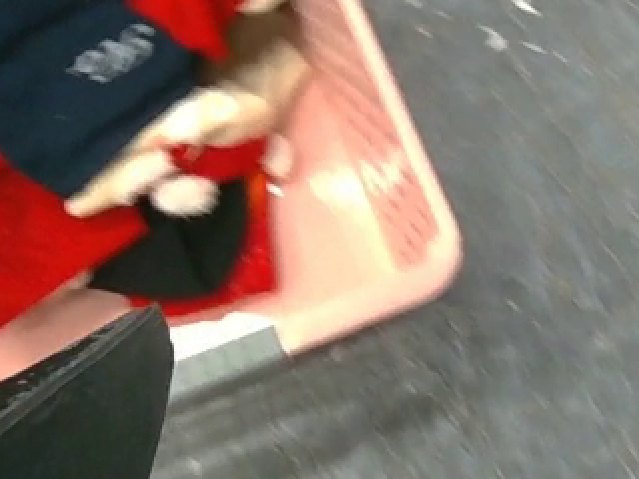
- i need the depth for the point at (111, 393)
A rough figure will do. Say it as you would aloud.
- five inches
- I'd like the distance from the camera to the point at (363, 95). A rough figure will do. Say it as you would aloud.
- thirteen inches
- What's the camera depth reading for the point at (123, 43)? A rough figure will do. Say it as you would aloud.
- fourteen inches
- what is distance of the point at (241, 397) to the camera
A rough figure will do. Say it as you would aloud.
- fourteen inches
- Q: distance between the point at (45, 93) and the point at (51, 153)? A rough figure will do. Say it as you would aloud.
- one inch
- Range to the point at (45, 93)? A rough figure will do. Say it as you would aloud.
- thirteen inches
- Between the point at (111, 393) and the point at (241, 397), how far is it? A rough figure will do. Say it as you would aloud.
- nine inches
